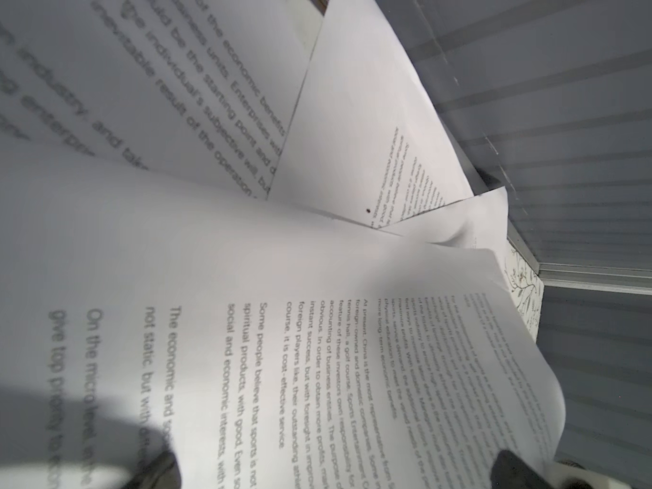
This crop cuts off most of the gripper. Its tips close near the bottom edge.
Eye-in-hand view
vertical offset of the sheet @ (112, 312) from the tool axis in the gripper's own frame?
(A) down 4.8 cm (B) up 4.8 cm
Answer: B
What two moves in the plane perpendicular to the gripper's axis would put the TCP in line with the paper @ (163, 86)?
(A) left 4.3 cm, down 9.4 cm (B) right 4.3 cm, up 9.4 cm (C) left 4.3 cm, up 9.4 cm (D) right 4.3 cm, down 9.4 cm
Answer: C
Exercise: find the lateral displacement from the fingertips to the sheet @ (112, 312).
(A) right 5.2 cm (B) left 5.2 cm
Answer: B
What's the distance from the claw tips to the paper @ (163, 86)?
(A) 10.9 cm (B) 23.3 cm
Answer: A
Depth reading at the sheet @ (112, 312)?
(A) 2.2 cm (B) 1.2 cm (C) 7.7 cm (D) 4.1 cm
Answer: C
